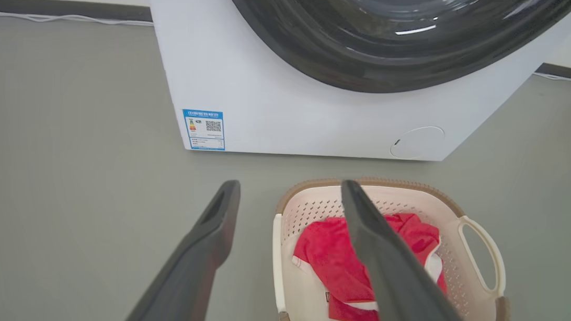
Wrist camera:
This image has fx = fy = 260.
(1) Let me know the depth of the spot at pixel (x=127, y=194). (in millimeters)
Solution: 510
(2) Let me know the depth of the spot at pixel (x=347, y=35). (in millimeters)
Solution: 350
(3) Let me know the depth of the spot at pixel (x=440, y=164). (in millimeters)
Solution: 680
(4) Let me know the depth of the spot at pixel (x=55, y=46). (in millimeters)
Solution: 780
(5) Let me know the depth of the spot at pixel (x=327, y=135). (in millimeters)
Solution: 539
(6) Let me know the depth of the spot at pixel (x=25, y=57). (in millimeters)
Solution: 730
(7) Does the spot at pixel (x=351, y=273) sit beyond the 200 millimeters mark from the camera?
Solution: Yes.
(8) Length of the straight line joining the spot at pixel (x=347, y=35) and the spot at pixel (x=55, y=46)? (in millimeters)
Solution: 905
